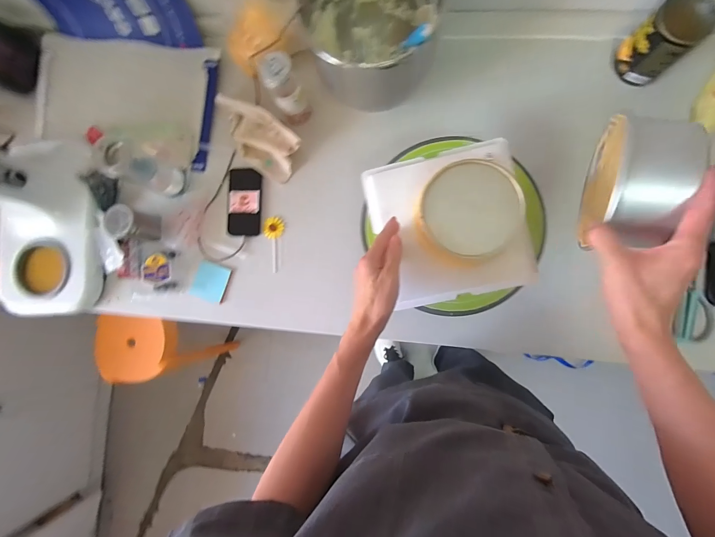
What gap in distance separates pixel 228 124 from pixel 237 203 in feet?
0.542

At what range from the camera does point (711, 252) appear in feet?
1.981

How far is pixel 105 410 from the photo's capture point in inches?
58.17

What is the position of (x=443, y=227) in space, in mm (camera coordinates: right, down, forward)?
(116, -55, 444)

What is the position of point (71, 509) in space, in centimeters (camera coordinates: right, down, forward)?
(-114.8, 96.5, 131.8)

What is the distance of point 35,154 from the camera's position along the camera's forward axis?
0.670 meters

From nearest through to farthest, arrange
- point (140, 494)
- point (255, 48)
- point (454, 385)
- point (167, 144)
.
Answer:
point (454, 385) → point (255, 48) → point (167, 144) → point (140, 494)

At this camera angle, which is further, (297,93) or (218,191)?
(218,191)

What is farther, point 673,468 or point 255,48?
point 255,48

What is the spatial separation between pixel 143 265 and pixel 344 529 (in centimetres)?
67.2

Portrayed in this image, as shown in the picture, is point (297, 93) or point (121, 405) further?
point (121, 405)

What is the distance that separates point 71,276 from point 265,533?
73.1 cm

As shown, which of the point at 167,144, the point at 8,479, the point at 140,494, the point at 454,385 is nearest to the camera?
the point at 454,385

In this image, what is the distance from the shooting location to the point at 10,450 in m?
1.101

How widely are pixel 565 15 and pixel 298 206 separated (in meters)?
0.671

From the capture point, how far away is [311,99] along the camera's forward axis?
0.681m

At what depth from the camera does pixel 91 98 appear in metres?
0.763

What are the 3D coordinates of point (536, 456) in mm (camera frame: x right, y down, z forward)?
(164, 172, 301)

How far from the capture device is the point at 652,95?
69.4cm

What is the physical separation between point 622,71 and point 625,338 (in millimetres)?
581

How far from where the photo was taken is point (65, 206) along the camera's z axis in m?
0.728

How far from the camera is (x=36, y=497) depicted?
120.1 cm

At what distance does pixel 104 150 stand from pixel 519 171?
713 millimetres
